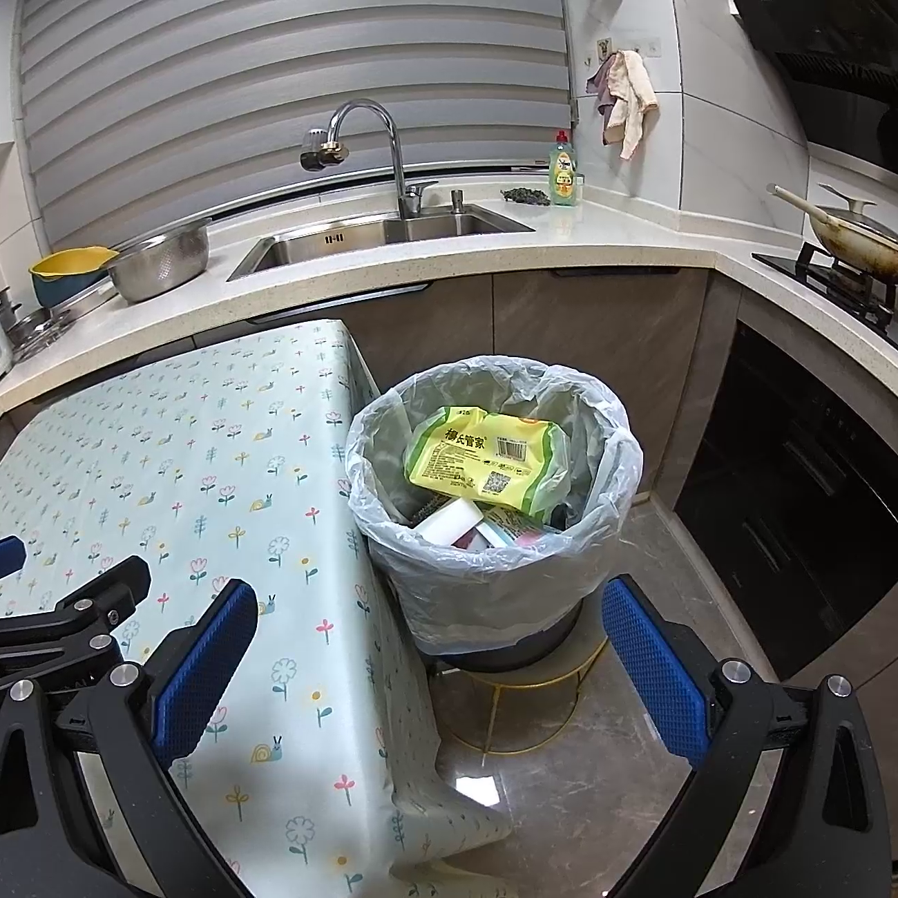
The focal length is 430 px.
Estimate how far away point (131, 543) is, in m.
0.307
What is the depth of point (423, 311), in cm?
67.5
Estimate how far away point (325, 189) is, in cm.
99.5
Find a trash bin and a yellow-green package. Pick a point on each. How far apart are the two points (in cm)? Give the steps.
Trash bin: at (463, 603), depth ≈ 31.3 cm
Yellow-green package: at (471, 453), depth ≈ 42.3 cm
Gap in the image plane ≈ 11.7 cm
Depth gap = 42.3 - 31.3 = 11.0 cm
Straight-line distance = sqrt(gap in the image plane^2 + depth gap^2) = sqrt(11.7^2 + 11.0^2) = 16.1 cm
